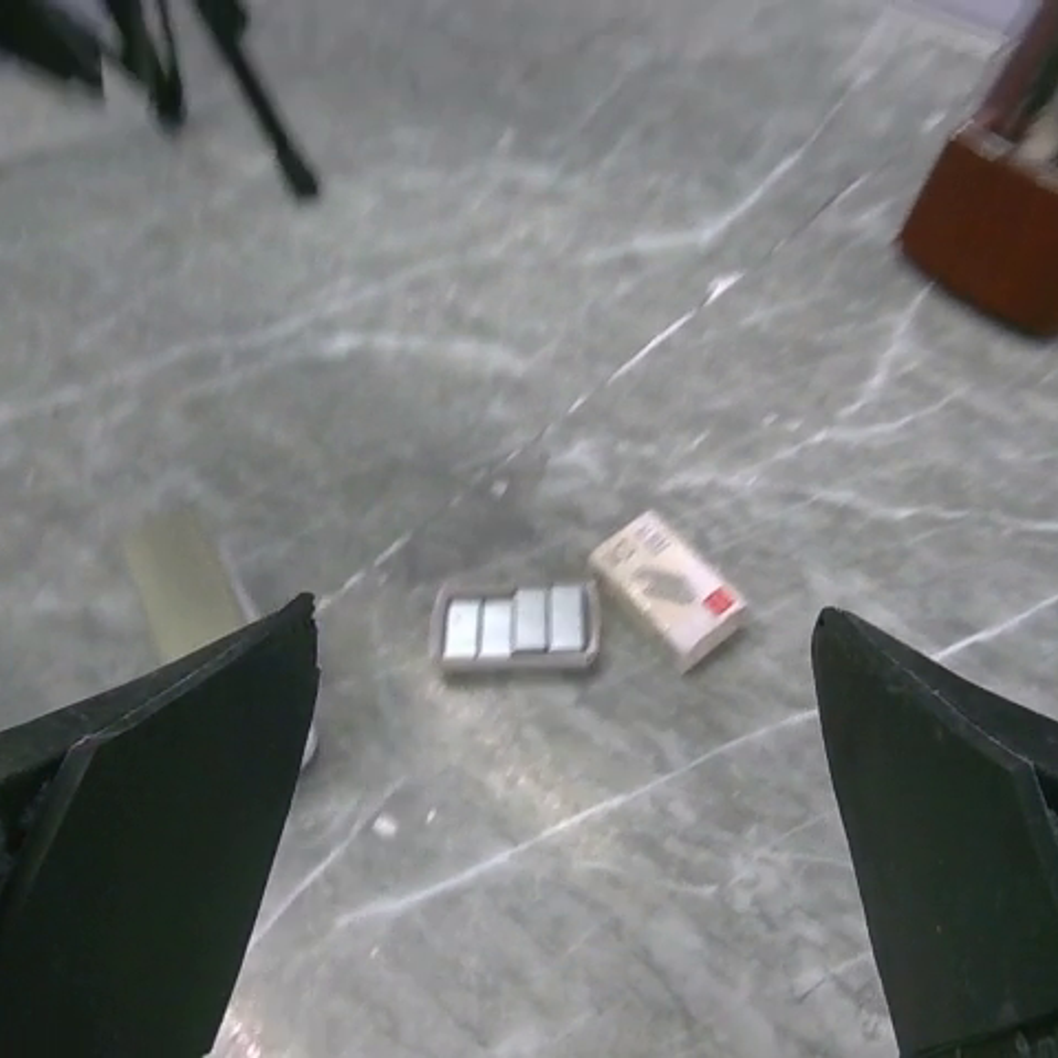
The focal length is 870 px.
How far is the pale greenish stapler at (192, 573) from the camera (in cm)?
31.9
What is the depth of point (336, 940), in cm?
26.9
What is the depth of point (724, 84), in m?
0.540
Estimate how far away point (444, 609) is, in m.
0.329
